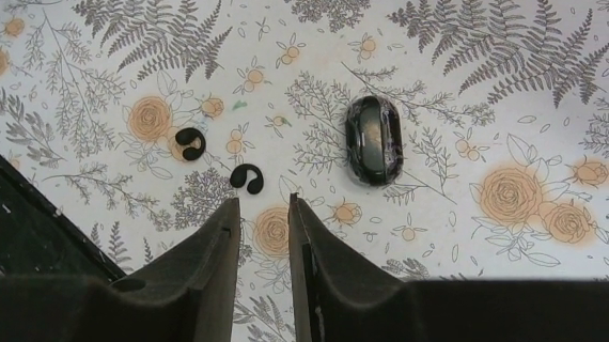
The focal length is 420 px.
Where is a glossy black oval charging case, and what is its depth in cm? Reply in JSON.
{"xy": [372, 118], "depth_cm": 30.3}
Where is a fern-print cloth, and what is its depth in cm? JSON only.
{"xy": [99, 24], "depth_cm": 38.5}
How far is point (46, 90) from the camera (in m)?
0.39
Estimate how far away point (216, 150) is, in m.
0.35
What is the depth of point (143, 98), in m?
0.37
